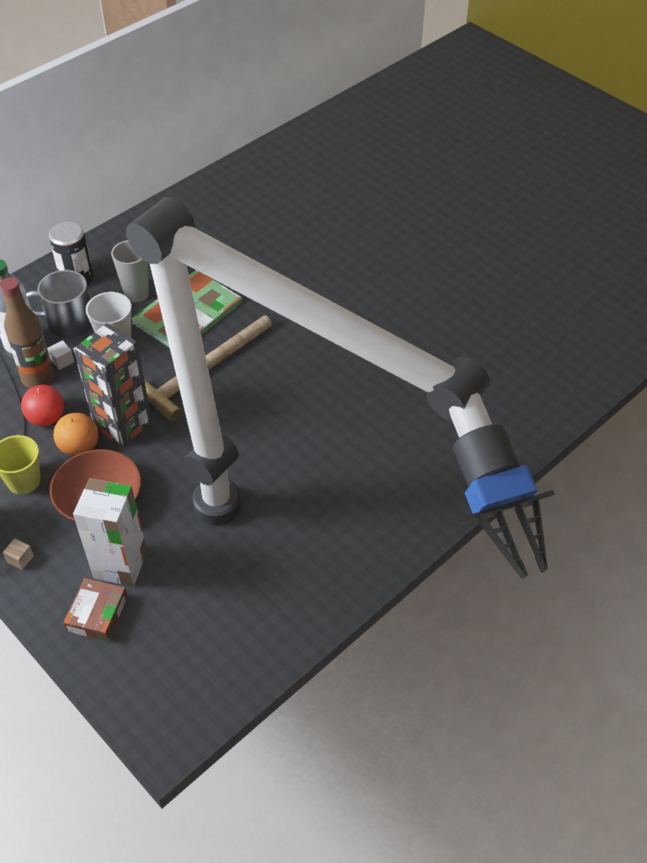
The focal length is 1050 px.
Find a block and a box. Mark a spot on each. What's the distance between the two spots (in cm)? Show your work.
Block: at (61, 355), depth ≈ 191.4 cm
Box: at (110, 531), depth ≈ 153.1 cm
Difference across the image ≈ 33.0 cm
Depth difference = 191.4 − 153.1 = 38.3 cm
Distance = √(difference across the image² + depth difference²) = √(33.0² + 38.3²) = 50.6 cm
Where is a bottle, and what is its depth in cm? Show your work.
Location: (25, 337)
Edge pixels: (6, 337), (40, 327)
Apparent size = √((40 − 6)² + (337 − 327)²) = 35 px
Physical size ≈ 5.9 cm
Depth = focal length × physical size ÷ apparent size = 1050 × 5.9 ÷ 35 = 177.0 cm
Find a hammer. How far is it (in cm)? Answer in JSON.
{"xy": [213, 359], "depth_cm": 192.3}
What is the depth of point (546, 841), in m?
2.01
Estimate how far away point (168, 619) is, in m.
1.61
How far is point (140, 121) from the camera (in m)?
2.34
